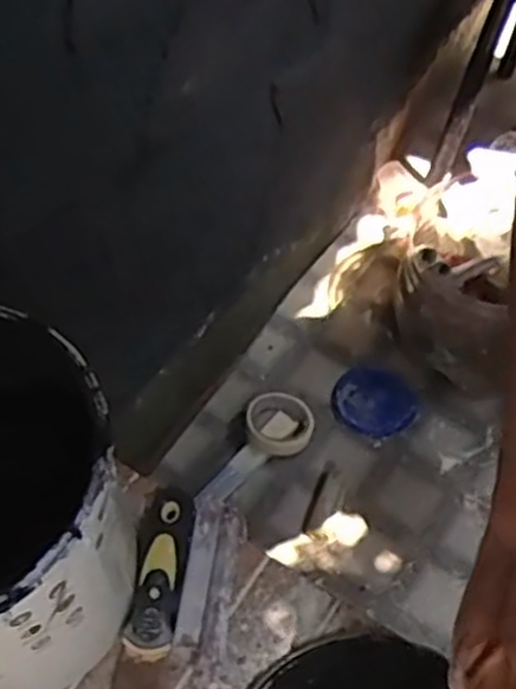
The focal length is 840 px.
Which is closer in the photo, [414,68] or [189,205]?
[189,205]

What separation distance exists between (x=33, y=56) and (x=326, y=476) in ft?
2.19

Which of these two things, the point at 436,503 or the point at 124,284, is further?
the point at 436,503

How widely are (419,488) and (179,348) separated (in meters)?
0.37

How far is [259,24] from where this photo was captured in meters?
0.91

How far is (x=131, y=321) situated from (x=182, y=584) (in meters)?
0.47

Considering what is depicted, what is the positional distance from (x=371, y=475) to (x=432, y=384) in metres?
0.17

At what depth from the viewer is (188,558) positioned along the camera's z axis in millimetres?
542

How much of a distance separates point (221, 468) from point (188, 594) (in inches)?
23.27

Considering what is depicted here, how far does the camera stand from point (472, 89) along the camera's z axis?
4.369 feet

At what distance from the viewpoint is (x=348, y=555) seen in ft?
3.47

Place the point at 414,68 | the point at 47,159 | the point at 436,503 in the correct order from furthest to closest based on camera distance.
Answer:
the point at 414,68, the point at 436,503, the point at 47,159

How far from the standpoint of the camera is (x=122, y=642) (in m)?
0.53

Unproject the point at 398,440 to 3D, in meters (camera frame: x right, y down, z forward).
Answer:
(0.197, 0.138, 1.158)

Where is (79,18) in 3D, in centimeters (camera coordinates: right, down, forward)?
(-13.6, -24.7, 67.5)

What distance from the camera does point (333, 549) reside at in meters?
1.06

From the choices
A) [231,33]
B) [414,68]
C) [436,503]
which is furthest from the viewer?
[414,68]

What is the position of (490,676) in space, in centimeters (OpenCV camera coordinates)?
(10.1, 14.4, 34.9)

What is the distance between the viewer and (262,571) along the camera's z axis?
1.842 ft

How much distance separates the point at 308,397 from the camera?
118.9 centimetres

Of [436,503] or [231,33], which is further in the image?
[436,503]

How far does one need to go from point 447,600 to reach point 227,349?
18.28 inches

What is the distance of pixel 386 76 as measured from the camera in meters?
1.38
